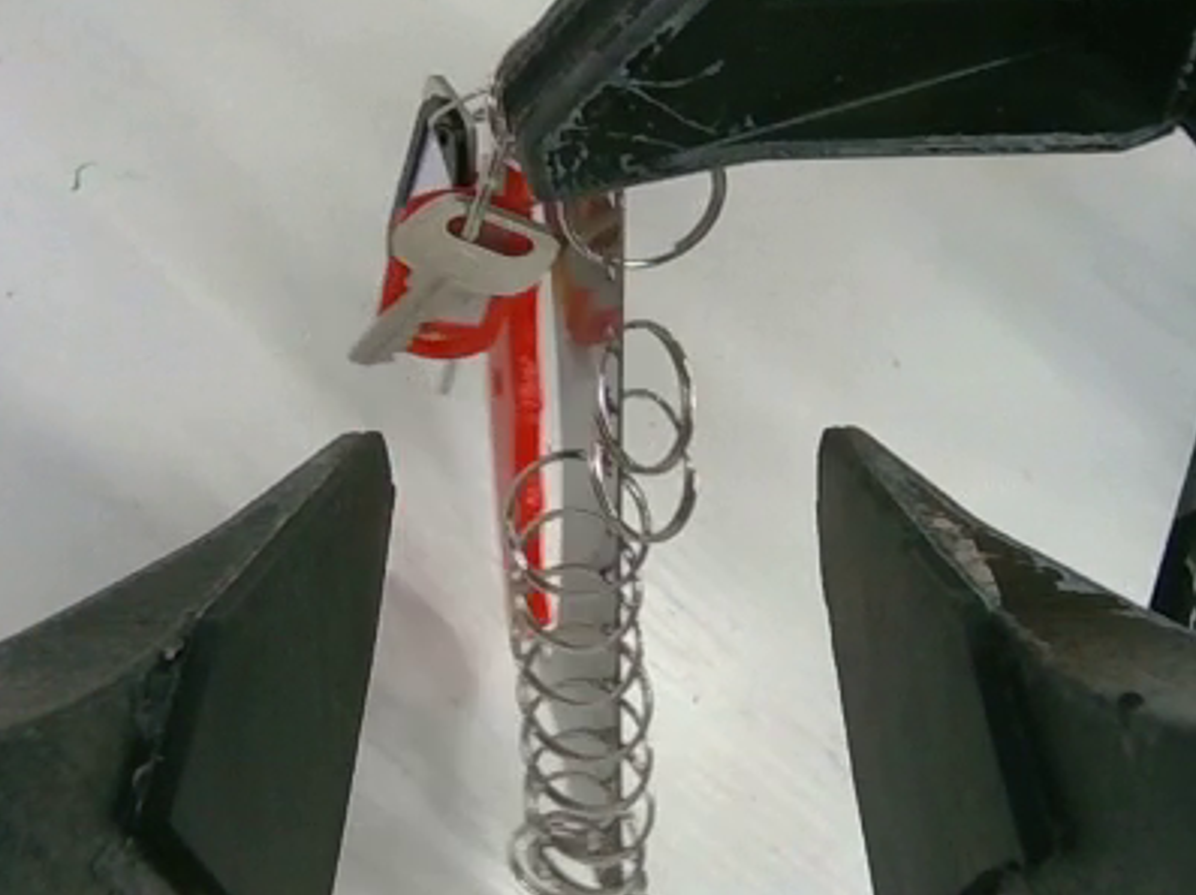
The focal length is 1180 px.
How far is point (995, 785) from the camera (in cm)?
7.9
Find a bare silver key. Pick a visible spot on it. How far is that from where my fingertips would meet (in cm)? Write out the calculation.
Where the fingertips would meet: at (599, 454), depth ≈ 14.9 cm
Bare silver key: at (456, 272), depth ≈ 16.5 cm
Forward = object depth - fingertip depth = 16.5 - 14.9 = 1.6 cm
Right of the fingertips ≈ -2.0 cm
Down from the fingertips ≈ -2.3 cm
Distance = sqrt(forward^2 + right^2 + down^2) = sqrt(1.6^2 + (-2.0)^2 + (-2.3)^2) = 3.4 cm
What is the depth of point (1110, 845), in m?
0.062
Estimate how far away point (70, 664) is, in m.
0.078
